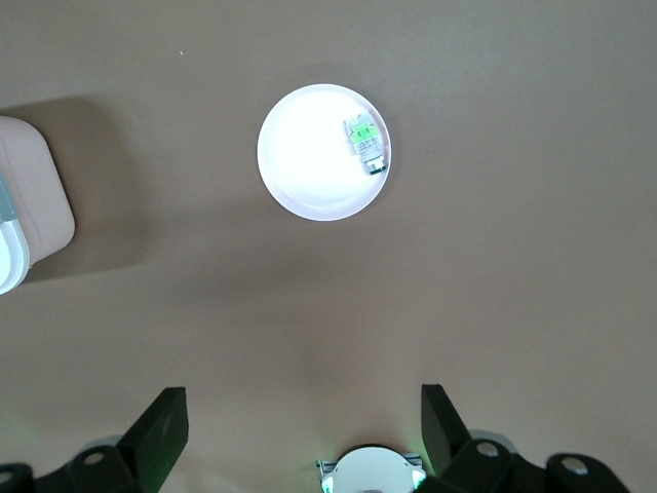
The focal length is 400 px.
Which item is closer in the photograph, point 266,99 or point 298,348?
point 266,99

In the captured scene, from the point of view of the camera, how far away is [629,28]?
0.50m

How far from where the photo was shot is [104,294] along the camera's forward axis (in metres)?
0.64

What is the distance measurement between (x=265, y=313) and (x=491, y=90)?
461 millimetres

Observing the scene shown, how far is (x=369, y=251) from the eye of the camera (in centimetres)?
59.8

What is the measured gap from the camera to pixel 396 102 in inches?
21.10

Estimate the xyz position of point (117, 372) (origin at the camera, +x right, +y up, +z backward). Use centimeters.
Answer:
(-36.9, -21.5, -68.3)

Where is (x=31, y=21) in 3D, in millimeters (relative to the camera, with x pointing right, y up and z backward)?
(-402, 305, -530)

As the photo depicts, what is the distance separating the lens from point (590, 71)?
51.3 centimetres

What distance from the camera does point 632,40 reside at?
0.50m

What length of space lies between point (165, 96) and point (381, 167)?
0.32 metres

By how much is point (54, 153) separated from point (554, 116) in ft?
2.33

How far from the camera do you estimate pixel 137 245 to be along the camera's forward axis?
2.017 ft

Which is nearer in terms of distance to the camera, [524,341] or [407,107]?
[407,107]

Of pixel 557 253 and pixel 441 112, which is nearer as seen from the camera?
pixel 441 112

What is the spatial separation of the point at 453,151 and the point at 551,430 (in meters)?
0.51

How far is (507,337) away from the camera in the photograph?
2.057 ft
